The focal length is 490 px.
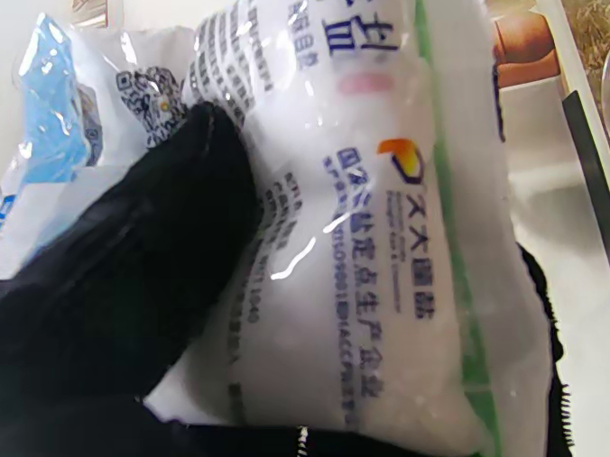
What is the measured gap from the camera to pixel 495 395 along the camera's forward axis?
7.5cm

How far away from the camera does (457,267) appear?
7.6 centimetres

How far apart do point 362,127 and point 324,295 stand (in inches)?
1.01

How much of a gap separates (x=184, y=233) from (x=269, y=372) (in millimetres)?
25

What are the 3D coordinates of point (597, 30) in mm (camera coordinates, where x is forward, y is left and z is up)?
(527, -269, 186)

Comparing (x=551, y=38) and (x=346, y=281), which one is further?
(x=551, y=38)

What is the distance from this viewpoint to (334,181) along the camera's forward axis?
0.256 ft

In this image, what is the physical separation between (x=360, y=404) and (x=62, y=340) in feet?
0.140

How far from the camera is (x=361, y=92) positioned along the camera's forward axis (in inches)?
3.06

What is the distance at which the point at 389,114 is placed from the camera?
0.253 ft

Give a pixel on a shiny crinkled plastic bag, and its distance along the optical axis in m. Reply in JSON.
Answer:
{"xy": [345, 202], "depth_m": 0.077}

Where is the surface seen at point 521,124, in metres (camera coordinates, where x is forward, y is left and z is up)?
(0.677, -0.260, 0.128)

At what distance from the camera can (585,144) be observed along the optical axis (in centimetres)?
61.1

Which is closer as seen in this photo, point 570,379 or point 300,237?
point 300,237

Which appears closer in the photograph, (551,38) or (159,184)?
(159,184)

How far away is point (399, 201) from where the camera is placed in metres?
0.075

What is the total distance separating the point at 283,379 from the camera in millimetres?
75
